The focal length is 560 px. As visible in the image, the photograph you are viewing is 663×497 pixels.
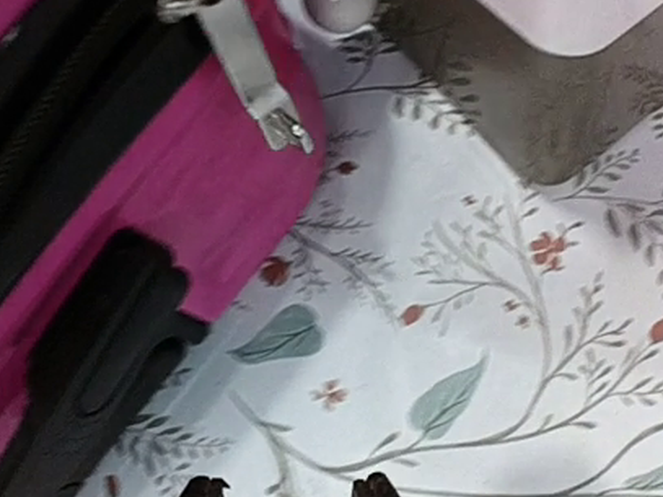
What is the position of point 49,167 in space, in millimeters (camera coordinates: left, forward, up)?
(50, 89, 14)

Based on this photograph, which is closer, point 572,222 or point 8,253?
point 8,253

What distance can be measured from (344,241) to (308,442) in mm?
71

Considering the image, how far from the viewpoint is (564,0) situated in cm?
10.4

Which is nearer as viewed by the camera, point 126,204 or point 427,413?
point 126,204

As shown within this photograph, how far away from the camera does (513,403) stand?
0.166 m

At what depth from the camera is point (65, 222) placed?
0.103 meters

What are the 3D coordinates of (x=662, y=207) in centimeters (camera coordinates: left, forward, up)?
(-11.7, 17.2, 1.2)

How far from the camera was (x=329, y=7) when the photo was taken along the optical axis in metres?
0.189

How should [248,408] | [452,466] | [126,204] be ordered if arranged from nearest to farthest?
1. [126,204]
2. [452,466]
3. [248,408]

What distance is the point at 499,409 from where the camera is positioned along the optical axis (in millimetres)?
167

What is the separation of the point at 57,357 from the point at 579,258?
0.524 ft

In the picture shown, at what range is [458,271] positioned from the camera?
7.28 inches

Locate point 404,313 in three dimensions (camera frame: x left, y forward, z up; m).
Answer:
(-0.025, 0.185, -0.022)

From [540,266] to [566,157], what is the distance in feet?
0.122

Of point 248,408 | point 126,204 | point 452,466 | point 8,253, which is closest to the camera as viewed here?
point 8,253

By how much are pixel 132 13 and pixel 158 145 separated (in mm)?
38

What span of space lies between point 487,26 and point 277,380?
131mm

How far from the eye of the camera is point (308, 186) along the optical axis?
0.191 meters

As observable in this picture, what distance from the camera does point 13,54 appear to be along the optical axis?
7.7 centimetres

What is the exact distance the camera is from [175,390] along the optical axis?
19.6 centimetres

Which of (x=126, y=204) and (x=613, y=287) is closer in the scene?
(x=126, y=204)

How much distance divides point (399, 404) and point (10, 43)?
0.150 meters
